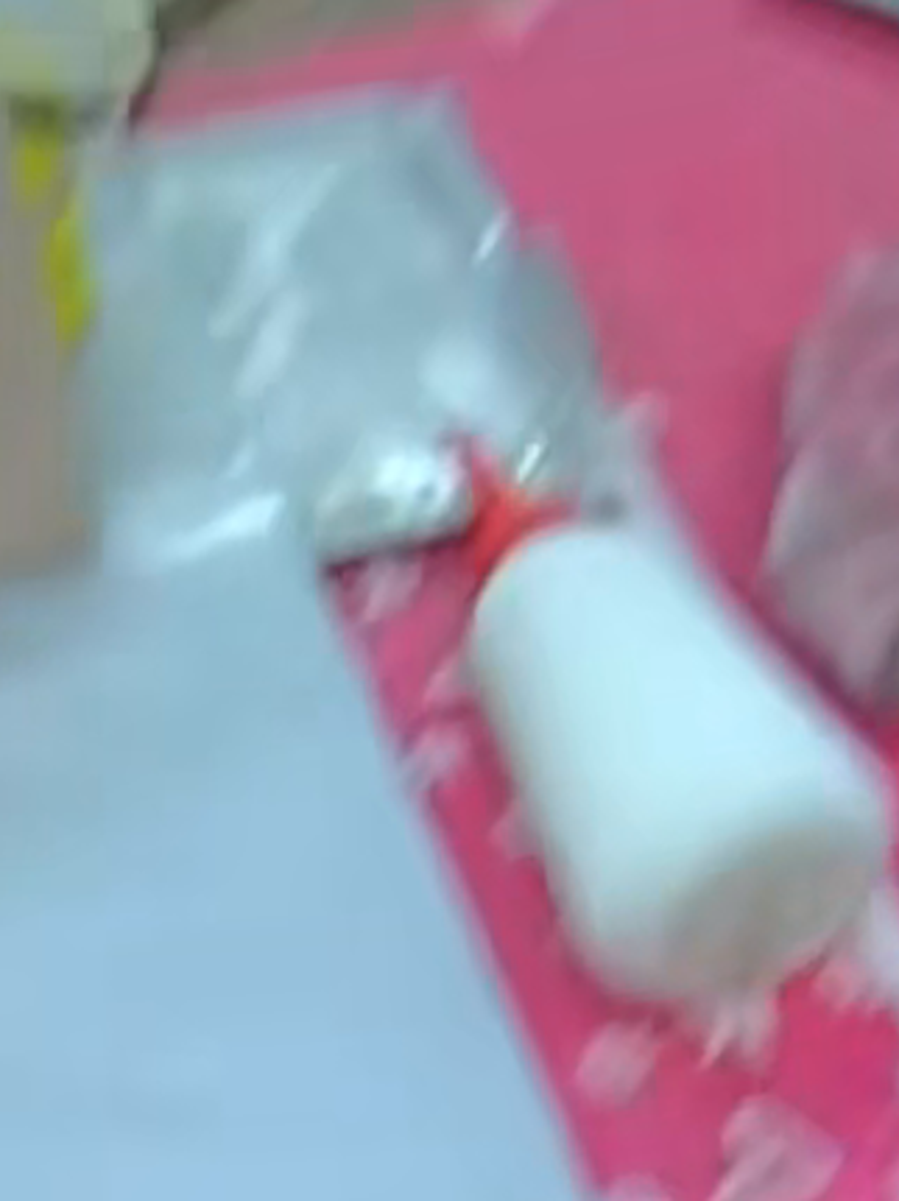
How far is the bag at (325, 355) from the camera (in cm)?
57.4
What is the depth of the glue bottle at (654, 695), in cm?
48.4
